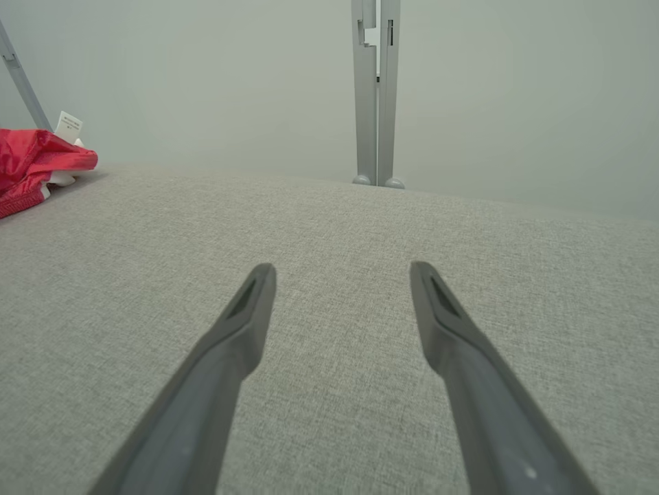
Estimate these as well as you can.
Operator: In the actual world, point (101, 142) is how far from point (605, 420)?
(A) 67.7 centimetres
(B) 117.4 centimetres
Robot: (B)
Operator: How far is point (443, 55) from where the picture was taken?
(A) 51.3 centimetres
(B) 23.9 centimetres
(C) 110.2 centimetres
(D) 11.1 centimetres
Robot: (A)
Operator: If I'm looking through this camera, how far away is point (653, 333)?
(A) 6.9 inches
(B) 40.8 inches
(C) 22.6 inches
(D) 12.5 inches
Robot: (A)
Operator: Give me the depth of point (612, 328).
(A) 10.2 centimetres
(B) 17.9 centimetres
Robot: (B)
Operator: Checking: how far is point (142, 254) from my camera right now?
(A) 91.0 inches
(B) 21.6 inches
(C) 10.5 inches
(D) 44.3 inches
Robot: (C)
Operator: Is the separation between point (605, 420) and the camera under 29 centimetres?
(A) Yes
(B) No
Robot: (A)
